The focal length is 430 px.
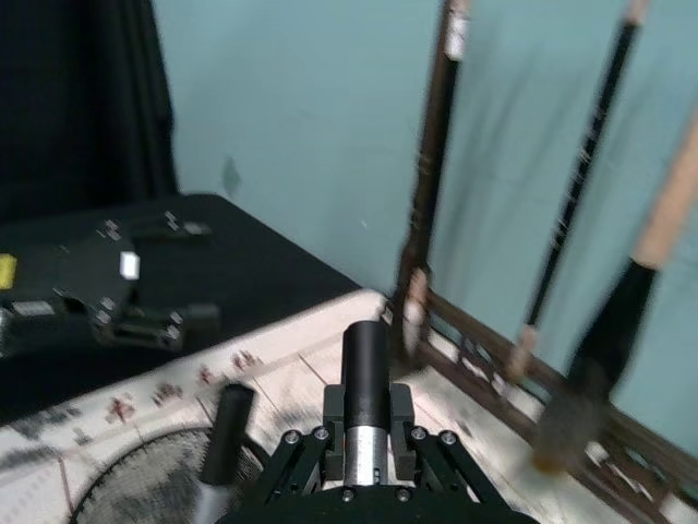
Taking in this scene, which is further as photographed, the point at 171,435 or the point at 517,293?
the point at 517,293

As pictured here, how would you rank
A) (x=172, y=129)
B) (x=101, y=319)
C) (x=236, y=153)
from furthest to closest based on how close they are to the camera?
1. (x=172, y=129)
2. (x=236, y=153)
3. (x=101, y=319)

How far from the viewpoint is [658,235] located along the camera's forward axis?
0.172 metres

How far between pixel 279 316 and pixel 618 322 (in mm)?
333

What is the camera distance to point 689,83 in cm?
25.4

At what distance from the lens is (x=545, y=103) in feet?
1.038

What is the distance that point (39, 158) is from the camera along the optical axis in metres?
0.802

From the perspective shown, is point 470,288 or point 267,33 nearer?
point 470,288

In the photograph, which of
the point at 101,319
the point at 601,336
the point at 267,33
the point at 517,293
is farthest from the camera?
the point at 267,33

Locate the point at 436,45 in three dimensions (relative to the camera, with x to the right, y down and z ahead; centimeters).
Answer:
(5.0, -12.1, 23.7)

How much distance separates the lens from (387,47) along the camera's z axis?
41.2 cm

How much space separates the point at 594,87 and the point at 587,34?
0.035 meters

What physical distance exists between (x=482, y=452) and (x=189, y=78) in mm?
736

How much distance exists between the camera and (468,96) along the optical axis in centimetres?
36.2

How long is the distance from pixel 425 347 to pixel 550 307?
0.378ft

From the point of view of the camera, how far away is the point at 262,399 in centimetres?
35.8

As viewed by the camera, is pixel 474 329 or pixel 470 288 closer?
pixel 474 329

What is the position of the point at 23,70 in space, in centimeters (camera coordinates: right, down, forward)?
(-56.1, -33.3, 74.0)

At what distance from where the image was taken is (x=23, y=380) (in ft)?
1.174

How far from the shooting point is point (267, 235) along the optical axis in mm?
636

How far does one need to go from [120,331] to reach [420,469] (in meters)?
0.207

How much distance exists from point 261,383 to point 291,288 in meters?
0.156

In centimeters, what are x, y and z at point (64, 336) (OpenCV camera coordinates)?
(-26.9, 7.1, 40.8)
